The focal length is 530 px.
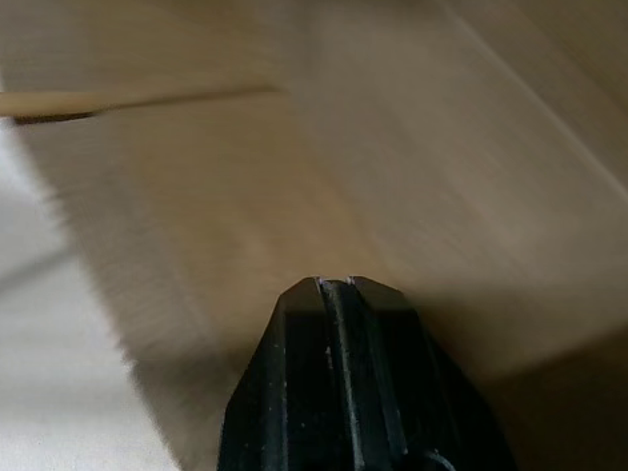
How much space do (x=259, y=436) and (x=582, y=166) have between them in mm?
133

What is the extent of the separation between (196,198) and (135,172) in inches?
0.54

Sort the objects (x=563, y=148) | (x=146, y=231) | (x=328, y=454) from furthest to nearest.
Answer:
(x=563, y=148), (x=146, y=231), (x=328, y=454)

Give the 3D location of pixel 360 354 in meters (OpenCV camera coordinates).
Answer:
(0.006, 0.015, 0.068)

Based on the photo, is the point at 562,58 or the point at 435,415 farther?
the point at 562,58

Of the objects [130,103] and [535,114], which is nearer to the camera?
[130,103]

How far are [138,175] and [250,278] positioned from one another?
0.032 m

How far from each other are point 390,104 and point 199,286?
8.5 centimetres

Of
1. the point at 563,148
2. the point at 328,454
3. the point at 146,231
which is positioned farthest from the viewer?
the point at 563,148

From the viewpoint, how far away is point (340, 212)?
12.8 cm

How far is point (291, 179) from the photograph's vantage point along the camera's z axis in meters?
0.127

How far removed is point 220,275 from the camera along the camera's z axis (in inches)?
4.02

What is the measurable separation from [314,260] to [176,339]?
0.116ft

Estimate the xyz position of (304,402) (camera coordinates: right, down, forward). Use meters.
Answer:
(-0.001, 0.020, 0.062)

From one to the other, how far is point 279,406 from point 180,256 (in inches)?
1.89

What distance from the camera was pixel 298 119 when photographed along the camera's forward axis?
0.142 metres

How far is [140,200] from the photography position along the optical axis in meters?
0.106

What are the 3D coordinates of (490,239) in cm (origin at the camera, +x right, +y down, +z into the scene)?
(4.4, 0.1, 13.6)

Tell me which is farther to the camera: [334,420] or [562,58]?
[562,58]

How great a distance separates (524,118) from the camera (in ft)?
0.533

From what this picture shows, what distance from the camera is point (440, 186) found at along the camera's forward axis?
14.3 centimetres

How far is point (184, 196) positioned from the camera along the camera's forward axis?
0.362ft

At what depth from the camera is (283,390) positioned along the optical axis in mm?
64
